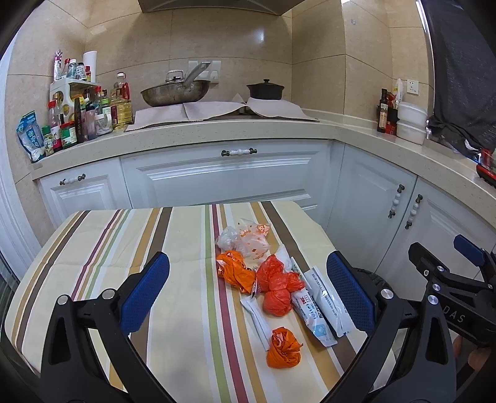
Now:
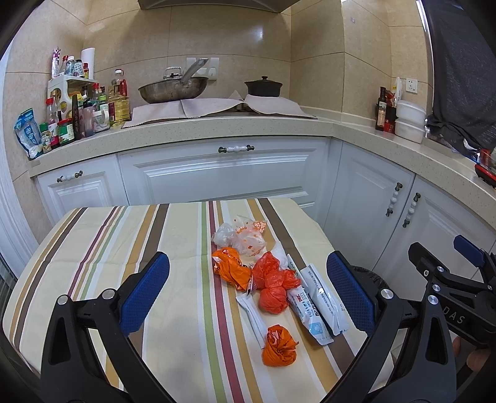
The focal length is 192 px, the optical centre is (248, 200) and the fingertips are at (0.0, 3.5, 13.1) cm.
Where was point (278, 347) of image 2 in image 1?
[283, 349]
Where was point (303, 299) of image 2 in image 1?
[307, 301]
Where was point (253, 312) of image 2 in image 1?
[257, 314]
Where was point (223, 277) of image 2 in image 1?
[227, 281]
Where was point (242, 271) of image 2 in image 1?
[246, 274]
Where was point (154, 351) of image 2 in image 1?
[159, 352]
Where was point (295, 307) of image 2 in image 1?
[299, 310]
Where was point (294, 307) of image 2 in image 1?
[298, 309]
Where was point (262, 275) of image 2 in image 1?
[266, 277]
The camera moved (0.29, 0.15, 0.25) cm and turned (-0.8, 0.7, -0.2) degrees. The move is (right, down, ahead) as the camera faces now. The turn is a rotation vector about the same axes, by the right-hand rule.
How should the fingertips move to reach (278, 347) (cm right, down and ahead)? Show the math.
In image 1: (283, 349)
Lens distortion: too large to triangulate
Estimated depth: about 17.9 cm
Right of the camera: about 3.6 cm
Down from the camera: about 17.8 cm
Offset = (right, down, depth) - fingertips = (3.6, 17.8, 17.9) - (0.0, 3.5, 13.1) = (3.6, 14.3, 4.8) cm
Would closing now pinch that exact spot? no
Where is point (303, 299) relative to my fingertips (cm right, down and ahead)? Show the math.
In image 1: (307, 301)
Lens distortion: too large to triangulate
Estimated depth: about 24.3 cm
Right of the camera: about 8.0 cm
Down from the camera: about 14.3 cm
Offset = (right, down, depth) - fingertips = (8.0, 14.3, 24.3) - (0.0, 3.5, 13.1) = (8.0, 10.8, 11.2) cm
Would closing now pinch that exact spot? no
